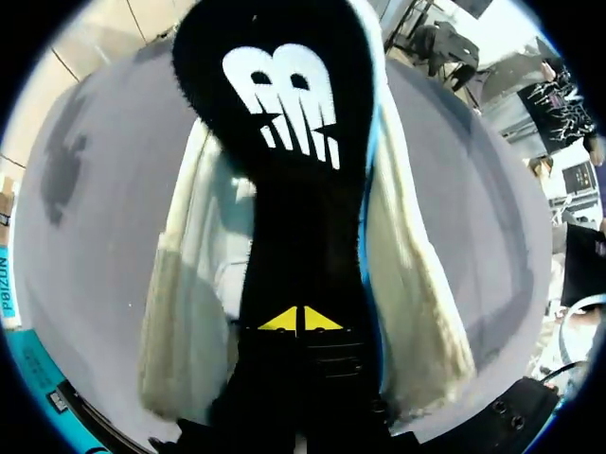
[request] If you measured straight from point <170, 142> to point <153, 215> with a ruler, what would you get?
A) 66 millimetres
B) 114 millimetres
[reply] A
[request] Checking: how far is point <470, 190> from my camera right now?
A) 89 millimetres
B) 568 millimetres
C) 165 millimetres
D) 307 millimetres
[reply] C
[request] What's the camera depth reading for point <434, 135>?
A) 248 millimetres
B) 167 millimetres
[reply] B
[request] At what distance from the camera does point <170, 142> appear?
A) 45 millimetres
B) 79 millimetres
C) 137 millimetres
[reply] C
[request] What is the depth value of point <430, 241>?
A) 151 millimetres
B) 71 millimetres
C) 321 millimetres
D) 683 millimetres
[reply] A
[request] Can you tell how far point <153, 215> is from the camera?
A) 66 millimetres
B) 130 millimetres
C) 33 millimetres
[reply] B
